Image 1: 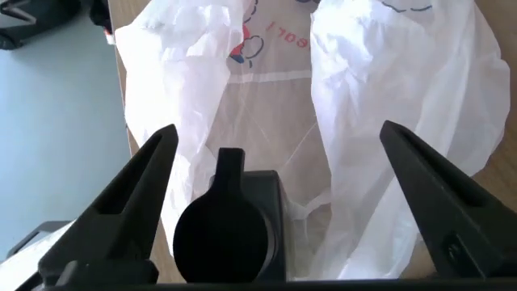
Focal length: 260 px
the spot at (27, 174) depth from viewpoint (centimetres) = 115.1
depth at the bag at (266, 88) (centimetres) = 23.8
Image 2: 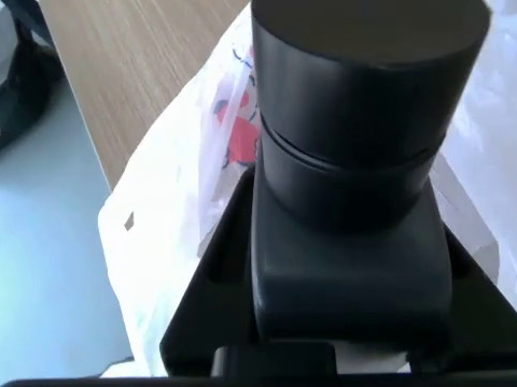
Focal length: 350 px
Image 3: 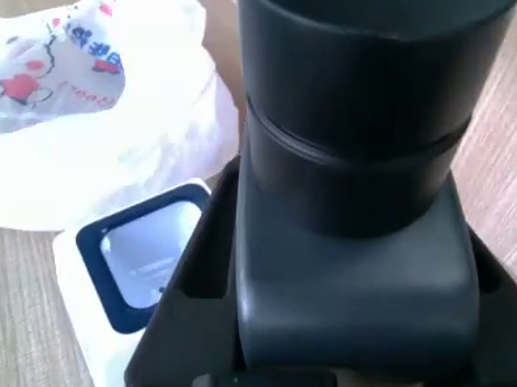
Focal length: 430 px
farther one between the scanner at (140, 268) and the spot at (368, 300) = scanner at (140, 268)
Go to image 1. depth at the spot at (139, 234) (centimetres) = 8.1
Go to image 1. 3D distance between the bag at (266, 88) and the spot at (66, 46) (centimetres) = 159.6
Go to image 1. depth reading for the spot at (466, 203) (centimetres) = 7.8
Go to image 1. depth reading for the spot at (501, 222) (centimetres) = 6.8
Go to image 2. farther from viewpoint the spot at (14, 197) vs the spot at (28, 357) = spot at (14, 197)
